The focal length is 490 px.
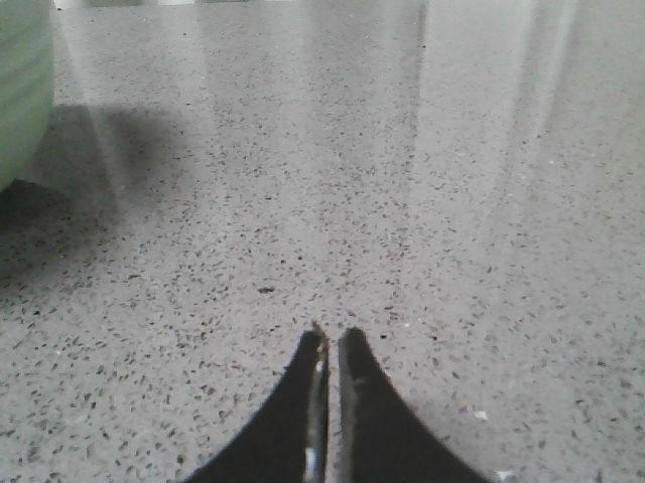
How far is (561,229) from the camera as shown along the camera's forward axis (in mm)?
220

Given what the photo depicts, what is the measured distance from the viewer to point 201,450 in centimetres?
14.0

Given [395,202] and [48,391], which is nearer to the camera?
[48,391]

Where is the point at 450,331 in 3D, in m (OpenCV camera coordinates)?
(0.044, 0.035, 0.174)

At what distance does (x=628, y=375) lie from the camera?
0.16m

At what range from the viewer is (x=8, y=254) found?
214 mm

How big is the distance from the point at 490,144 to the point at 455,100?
0.07m

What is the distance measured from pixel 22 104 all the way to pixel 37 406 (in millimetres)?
119

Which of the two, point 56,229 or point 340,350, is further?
point 56,229

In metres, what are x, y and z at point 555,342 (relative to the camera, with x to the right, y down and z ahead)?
(0.078, 0.038, 0.169)

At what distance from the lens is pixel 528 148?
28.2 centimetres

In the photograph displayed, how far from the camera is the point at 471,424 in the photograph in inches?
5.70

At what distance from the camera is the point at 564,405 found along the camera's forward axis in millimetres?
149

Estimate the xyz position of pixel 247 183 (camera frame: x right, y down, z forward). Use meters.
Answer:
(-0.041, -0.025, 0.258)

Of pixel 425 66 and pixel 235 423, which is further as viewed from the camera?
pixel 425 66

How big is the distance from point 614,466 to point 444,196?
13.7 centimetres

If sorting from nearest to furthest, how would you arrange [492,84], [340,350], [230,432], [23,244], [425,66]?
[340,350], [230,432], [23,244], [492,84], [425,66]

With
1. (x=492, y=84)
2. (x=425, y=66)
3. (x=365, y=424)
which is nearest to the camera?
(x=365, y=424)

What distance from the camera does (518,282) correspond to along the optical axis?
193 mm

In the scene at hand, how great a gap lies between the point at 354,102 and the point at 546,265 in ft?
0.61

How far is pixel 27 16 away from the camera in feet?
0.62

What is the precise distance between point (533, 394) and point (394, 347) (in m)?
0.04

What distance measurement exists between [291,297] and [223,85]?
237mm
